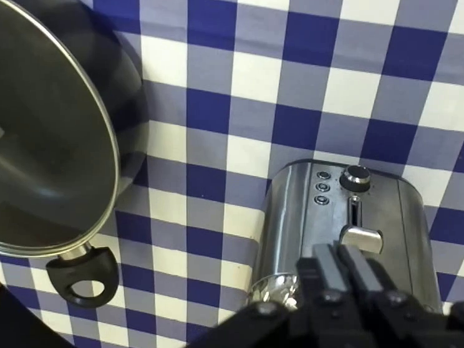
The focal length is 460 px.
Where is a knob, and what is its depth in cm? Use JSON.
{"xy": [355, 178], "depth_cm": 40.0}
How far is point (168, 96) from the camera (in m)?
0.45
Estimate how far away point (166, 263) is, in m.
0.57
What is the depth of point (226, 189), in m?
0.50
